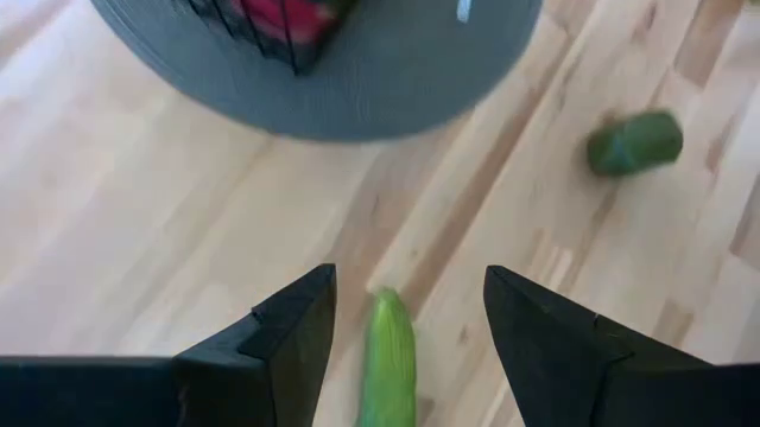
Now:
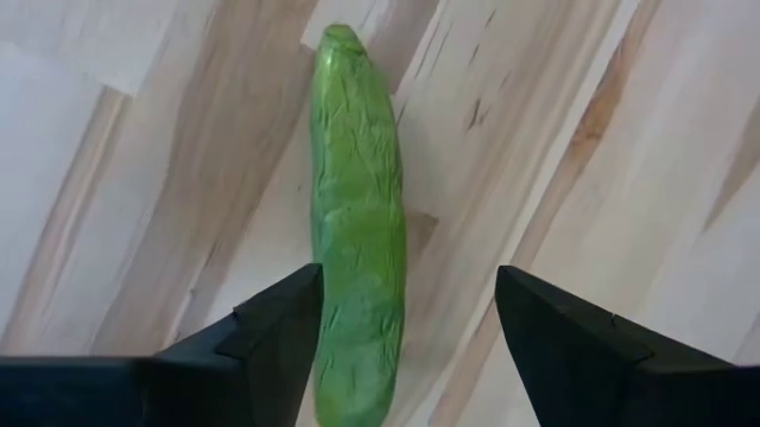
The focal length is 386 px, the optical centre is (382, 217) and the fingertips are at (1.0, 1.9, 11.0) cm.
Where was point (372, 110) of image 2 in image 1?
[402, 340]
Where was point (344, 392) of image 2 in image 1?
out of view
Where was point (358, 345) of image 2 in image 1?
out of view
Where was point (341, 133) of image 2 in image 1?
[384, 355]
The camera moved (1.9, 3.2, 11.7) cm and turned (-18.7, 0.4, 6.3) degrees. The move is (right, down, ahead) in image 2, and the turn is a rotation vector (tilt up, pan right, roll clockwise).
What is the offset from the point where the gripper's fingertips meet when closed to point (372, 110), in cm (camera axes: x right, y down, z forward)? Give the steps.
In image 1: (402, 340)
Lens distortion: small
With the camera's turn undone = (402, 340) rotated by (18.7, -0.4, -6.3) degrees = (404, 208)
Shift in y = 208 - 110 = 98 px
Pixels from centre = 208 - 217 = -9 px
Depth = (focal length * move down - pixels from centre * move ahead) / shift = (386 * 3.2 - (-9) * 11.7) / 98 = (1235.2 - (-105.3)) / 98 = 1340.5 / 98 = 13.7 cm
Right of the camera = (x - centre x) * depth / focal length = (372 - 382) * 13.7 / 386 = -0.4 cm
Down from the camera = (y - centre y) * depth / focal length = (110 - 217) * 13.7 / 386 = -3.8 cm
Offset = (right, down, depth) - fingertips = (-0.4, -3.8, 13.7) - (1.0, 1.9, 11.0) = (-1.4, -5.7, 2.7) cm
Is that point where the fingertips would close? no
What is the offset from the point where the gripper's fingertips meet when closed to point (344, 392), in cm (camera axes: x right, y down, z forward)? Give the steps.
In image 1: out of view, so can't triangulate
Depth by eye ≈ 14.9 cm
Right of the camera = (x - centre x) * depth / focal length = (344 - 382) * 14.9 / 386 = -1.5 cm
Down from the camera = (y - centre y) * depth / focal length = (392 - 217) * 14.9 / 386 = 6.8 cm
Offset = (right, down, depth) - fingertips = (-1.5, 6.8, 14.9) - (1.0, 1.9, 11.0) = (-2.5, 4.9, 3.9) cm
Is that point where the fingertips would close? no
